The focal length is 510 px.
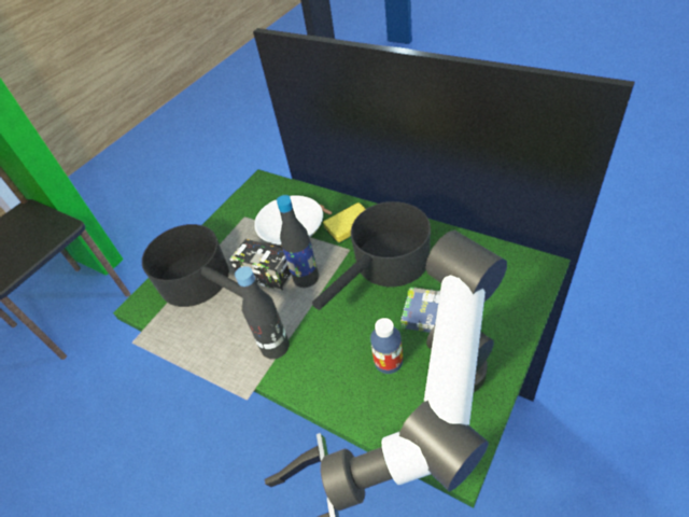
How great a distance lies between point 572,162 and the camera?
107.1 cm

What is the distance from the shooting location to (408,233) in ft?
3.881

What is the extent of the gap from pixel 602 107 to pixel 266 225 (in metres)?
0.768

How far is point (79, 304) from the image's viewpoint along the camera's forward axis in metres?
2.416

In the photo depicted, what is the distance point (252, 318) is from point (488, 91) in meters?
0.666

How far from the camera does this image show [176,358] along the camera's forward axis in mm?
1043

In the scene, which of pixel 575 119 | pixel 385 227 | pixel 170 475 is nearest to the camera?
pixel 575 119

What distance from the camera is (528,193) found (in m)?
1.186

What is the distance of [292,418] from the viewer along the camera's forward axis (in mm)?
1888

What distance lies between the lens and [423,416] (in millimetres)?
631

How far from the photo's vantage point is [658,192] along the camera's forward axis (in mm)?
2412

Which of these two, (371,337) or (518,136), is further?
(518,136)

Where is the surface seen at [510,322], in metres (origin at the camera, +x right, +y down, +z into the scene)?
(0.326, 0.126, 0.996)

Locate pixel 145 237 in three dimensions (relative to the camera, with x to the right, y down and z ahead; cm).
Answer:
(-104.6, -11.1, 267.4)

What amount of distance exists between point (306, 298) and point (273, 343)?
0.159 m

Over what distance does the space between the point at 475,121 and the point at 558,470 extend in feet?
3.911

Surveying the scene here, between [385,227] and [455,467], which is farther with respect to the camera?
[385,227]
